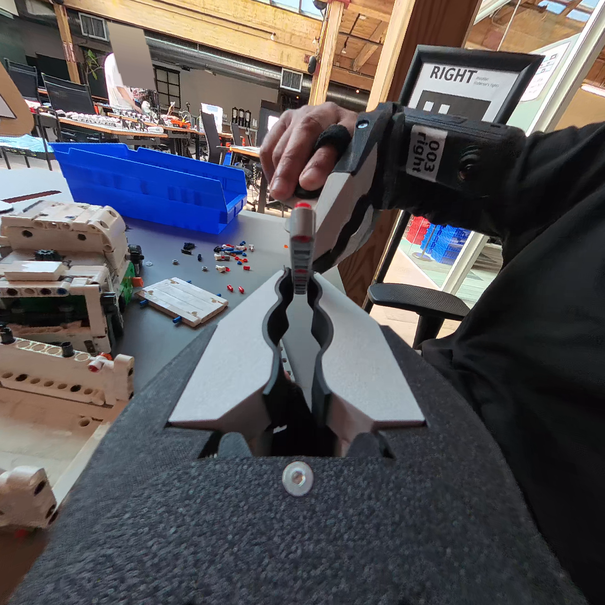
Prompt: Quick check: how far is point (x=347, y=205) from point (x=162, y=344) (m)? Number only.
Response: 0.206

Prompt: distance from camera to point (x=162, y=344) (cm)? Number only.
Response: 24.0

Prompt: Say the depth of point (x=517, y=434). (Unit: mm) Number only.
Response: 265

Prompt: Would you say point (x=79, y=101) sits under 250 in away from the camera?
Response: yes

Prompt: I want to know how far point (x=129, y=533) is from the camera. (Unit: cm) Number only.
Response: 4.3

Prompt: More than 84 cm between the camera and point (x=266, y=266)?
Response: no

